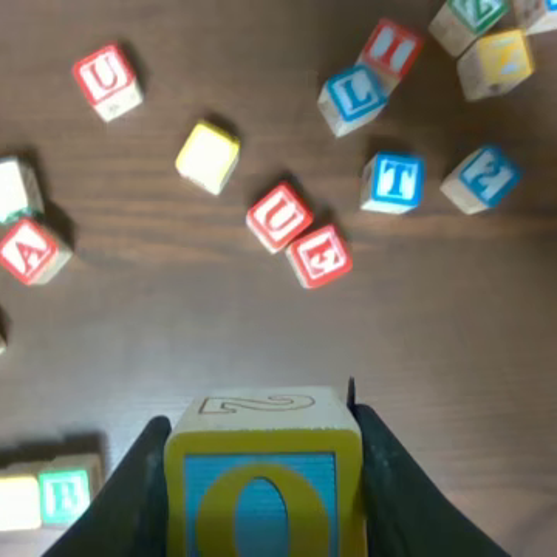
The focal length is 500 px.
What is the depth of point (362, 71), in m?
0.314
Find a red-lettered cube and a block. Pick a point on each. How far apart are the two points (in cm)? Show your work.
Red-lettered cube: at (279, 217), depth ≈ 31.0 cm
Block: at (104, 71), depth ≈ 31.1 cm
Gap in the image plane ≈ 14.1 cm
Depth gap = 31.1 − 31.0 = 0.1 cm
Distance = √(gap in the image plane² + depth gap²) = √(14.1² + 0.1²) = 14.1 cm
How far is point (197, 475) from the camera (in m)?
0.076
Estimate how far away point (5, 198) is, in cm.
30.7
